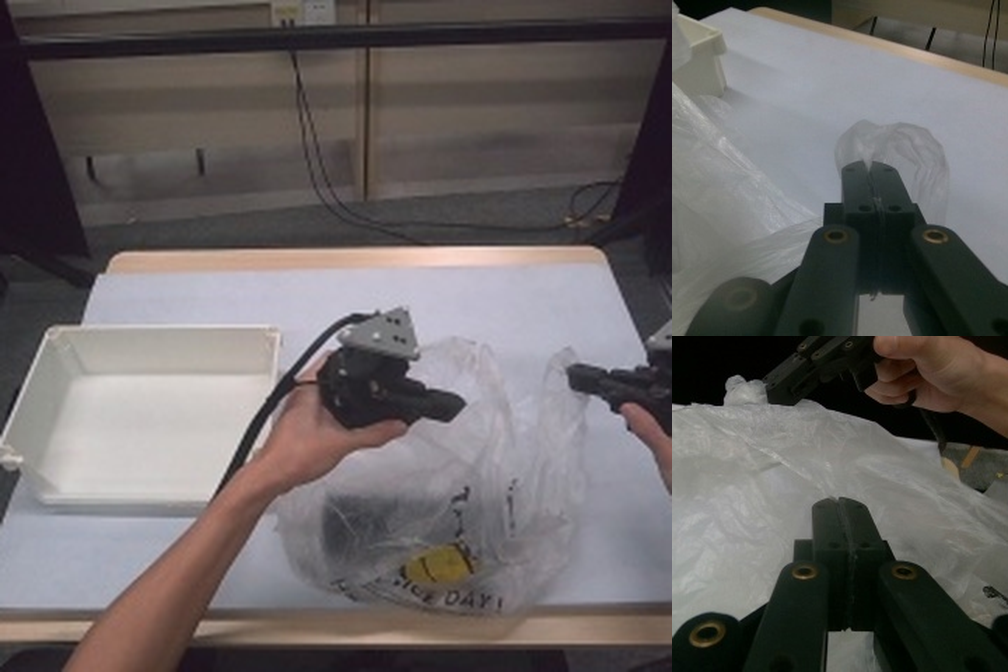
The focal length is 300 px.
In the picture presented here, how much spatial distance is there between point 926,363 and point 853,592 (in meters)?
0.198

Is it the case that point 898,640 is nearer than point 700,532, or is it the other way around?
point 898,640

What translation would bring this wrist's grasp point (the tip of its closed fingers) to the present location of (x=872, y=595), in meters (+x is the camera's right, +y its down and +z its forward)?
(0.011, 0.017, -0.032)

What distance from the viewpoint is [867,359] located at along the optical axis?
0.695 feet

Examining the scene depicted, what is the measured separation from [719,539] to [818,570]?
8.80 inches

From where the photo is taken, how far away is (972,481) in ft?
4.706

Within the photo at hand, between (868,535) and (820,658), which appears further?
(868,535)

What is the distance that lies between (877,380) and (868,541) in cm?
18.0

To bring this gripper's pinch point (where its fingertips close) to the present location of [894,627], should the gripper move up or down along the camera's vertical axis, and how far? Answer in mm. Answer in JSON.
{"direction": "down", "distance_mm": 21}

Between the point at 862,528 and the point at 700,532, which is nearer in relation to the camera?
the point at 862,528

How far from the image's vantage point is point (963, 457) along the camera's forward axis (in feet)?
4.992

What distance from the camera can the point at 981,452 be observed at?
1.589 m

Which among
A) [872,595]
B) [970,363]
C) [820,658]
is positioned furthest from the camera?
[970,363]

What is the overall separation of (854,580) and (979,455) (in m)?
1.652

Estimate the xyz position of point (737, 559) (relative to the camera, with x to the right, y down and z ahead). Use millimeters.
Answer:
(-92, 49, 263)

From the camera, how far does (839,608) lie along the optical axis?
0.083 meters

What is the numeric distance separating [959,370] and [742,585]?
246mm

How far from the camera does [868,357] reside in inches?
8.31

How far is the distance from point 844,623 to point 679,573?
0.218 m

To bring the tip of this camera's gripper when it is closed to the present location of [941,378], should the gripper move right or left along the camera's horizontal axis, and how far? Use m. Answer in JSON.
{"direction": "right", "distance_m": 0.081}

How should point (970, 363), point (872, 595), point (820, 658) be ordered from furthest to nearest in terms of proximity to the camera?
1. point (970, 363)
2. point (872, 595)
3. point (820, 658)

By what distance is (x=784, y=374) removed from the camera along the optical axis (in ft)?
0.673

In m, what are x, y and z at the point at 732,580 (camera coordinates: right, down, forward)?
(-0.092, 0.066, 0.254)

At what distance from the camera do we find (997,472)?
1.506 metres

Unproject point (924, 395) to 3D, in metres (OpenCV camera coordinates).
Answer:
(0.075, -0.097, 0.280)

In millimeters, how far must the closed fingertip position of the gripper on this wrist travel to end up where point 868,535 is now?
28

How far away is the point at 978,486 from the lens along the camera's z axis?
55.49 inches
